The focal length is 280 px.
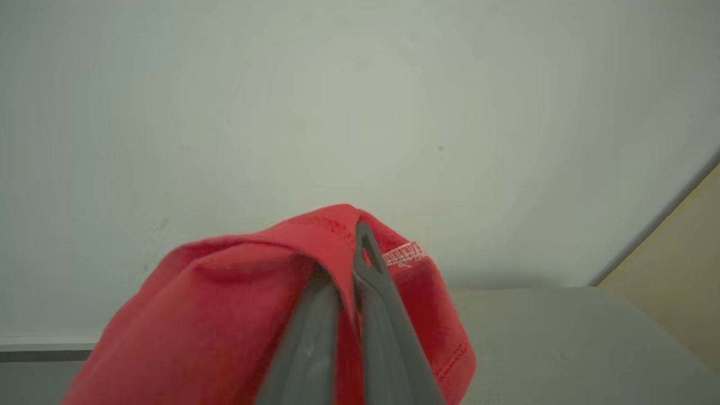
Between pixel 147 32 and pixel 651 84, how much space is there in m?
0.647

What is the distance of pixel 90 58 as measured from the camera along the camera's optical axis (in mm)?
254

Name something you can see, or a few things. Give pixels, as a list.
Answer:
- clothing (252,303)

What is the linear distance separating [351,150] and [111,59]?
0.269 meters

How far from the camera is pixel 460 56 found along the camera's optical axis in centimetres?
31.9

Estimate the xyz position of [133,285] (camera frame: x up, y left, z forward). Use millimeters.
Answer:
(-102, 372, 431)

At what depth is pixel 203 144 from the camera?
32.6 centimetres

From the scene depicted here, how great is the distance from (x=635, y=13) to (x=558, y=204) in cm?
29.6

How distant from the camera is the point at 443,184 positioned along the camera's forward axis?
431 mm

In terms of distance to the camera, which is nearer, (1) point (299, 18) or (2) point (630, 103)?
(1) point (299, 18)

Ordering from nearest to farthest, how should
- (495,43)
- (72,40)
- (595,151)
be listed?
(72,40)
(495,43)
(595,151)

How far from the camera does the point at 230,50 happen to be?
275 mm

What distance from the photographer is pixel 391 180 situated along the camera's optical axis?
0.408 metres

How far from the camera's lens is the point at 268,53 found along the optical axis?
0.283 meters

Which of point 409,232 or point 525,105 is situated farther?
point 409,232

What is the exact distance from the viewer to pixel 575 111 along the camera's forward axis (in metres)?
0.389

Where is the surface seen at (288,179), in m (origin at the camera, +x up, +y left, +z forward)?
(0.060, 0.101, 0.375)

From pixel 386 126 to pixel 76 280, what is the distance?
52.7cm
